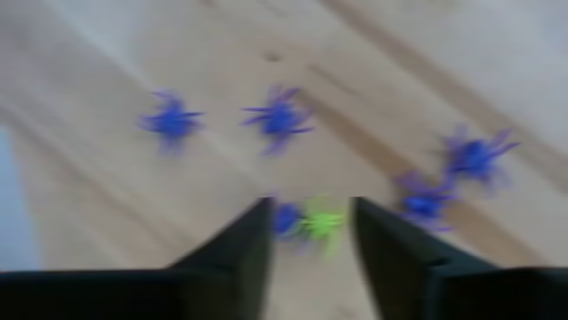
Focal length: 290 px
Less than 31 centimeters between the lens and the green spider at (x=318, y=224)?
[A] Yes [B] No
A

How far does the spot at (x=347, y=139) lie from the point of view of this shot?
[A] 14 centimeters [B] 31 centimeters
A

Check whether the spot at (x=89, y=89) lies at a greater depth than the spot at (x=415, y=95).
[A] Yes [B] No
A

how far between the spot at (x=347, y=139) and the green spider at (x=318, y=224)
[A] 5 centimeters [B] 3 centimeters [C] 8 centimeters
A

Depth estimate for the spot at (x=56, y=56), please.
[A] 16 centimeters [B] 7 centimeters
A

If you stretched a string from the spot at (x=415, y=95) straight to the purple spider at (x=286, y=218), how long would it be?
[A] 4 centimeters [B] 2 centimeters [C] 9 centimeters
C

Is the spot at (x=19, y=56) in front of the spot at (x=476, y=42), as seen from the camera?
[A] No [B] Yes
A

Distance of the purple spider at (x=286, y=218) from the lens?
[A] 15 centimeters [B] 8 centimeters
A

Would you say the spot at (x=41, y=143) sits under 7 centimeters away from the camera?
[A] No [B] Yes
A

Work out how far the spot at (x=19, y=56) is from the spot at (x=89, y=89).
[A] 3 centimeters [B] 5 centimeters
B

